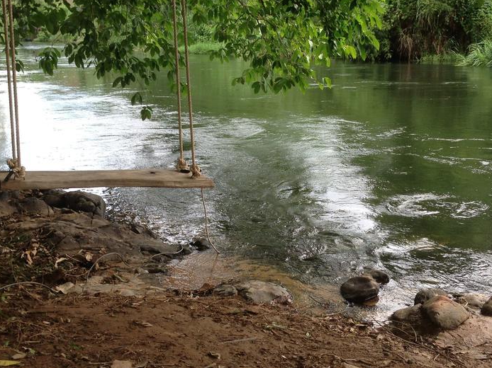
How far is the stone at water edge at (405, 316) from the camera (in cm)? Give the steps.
Endpoints: (389, 318), (421, 318)
True size ≈ 17.6 cm
Size in the image = 421 − 389 = 32 px
Focal length ≈ 630 px
Distance = focal length × true size ÷ size in the image = 630 × 17.6 ÷ 32 = 346.5 cm
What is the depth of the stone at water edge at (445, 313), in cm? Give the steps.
Endpoints: (421, 313), (469, 313)
True size ≈ 25.7 cm
Size in the image = 469 − 421 = 48 px
Distance = focal length × true size ÷ size in the image = 630 × 25.7 ÷ 48 = 337.3 cm
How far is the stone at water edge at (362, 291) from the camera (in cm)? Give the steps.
Endpoints: (339, 289), (379, 289)
True size ≈ 24.0 cm
Size in the image = 379 − 339 = 40 px
Distance = focal length × true size ÷ size in the image = 630 × 24.0 ÷ 40 = 378.0 cm
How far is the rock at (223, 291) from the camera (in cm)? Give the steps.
Endpoints: (213, 290), (237, 290)
True size ≈ 13.5 cm
Size in the image = 237 − 213 = 24 px
Distance = focal length × true size ÷ size in the image = 630 × 13.5 ÷ 24 = 354.4 cm
